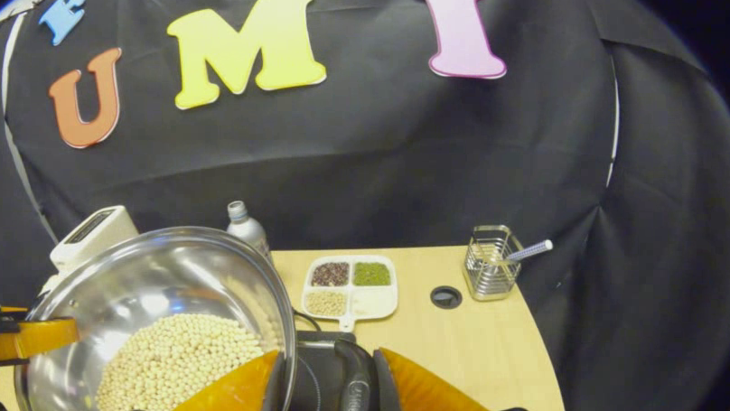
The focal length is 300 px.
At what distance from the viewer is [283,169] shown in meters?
0.65

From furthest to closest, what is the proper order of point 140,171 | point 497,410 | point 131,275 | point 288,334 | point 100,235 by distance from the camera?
point 140,171 → point 100,235 → point 497,410 → point 131,275 → point 288,334

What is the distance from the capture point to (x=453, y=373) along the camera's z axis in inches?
12.34

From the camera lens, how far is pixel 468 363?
327mm

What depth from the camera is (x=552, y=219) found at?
68.0 centimetres

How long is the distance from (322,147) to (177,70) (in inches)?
16.68

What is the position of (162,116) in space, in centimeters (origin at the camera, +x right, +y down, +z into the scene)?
(-48.0, -27.2, 55.6)

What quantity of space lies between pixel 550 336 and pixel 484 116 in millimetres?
819

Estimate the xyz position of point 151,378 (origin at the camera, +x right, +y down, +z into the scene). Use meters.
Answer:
(-0.165, 0.151, 0.141)

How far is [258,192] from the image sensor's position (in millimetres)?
673

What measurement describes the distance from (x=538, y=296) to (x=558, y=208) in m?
0.38

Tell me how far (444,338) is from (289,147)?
20.75 inches

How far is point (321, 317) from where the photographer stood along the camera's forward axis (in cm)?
41.3

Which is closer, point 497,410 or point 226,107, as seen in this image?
point 497,410

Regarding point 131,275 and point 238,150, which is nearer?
point 131,275

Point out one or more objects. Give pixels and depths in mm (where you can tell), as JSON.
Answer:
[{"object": "side handle", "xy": [357, 401], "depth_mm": 93}, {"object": "dark cooktop", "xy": [307, 401]}]

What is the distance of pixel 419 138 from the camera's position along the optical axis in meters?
0.61

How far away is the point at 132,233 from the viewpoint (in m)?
0.53
